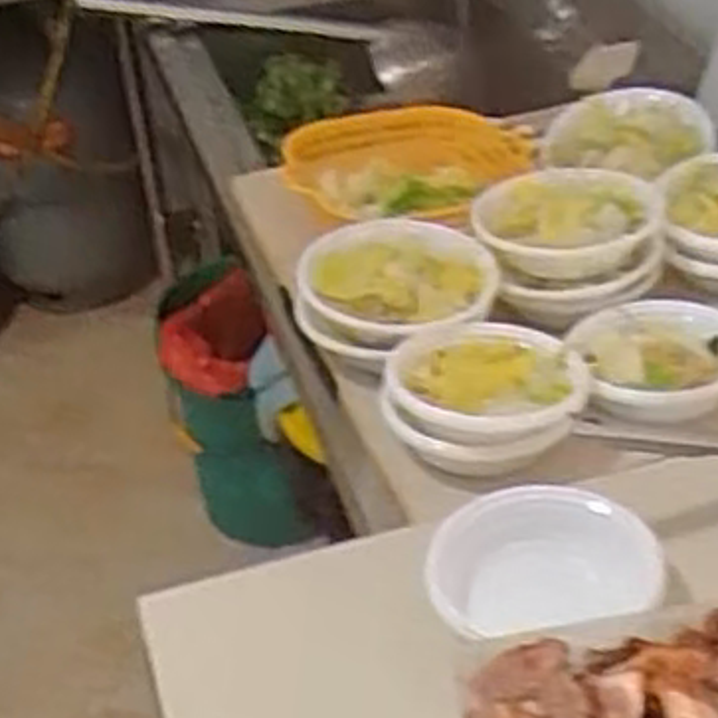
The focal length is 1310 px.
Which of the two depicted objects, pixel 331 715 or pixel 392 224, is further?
pixel 392 224

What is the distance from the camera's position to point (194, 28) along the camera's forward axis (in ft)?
5.595

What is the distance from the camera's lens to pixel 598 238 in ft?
3.717

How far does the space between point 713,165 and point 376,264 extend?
1.131 ft

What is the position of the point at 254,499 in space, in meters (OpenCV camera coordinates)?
(-0.155, 0.209, 1.942)

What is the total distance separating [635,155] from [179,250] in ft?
4.269

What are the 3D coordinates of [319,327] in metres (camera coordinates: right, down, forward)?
(-0.032, -0.026, 1.097)

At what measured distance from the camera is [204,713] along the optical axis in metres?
0.840

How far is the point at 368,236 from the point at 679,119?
361mm

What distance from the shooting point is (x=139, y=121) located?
232.9 cm

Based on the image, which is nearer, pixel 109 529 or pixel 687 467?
pixel 687 467

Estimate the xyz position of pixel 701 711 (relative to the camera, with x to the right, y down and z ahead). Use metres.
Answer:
(0.187, 0.192, 0.697)

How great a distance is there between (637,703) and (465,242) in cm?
53.9

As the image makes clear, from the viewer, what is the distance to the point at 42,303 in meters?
2.407

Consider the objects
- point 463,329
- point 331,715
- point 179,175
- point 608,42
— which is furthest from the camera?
point 179,175

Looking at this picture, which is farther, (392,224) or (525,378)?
(392,224)

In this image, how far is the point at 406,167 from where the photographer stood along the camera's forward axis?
1412 mm

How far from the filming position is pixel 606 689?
71.2 centimetres

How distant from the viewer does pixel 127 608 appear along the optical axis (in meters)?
1.915

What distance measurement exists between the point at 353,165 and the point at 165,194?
106.3cm

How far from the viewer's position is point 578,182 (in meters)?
1.197

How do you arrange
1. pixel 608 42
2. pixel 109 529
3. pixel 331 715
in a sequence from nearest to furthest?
1. pixel 331 715
2. pixel 608 42
3. pixel 109 529

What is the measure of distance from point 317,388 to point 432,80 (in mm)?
689
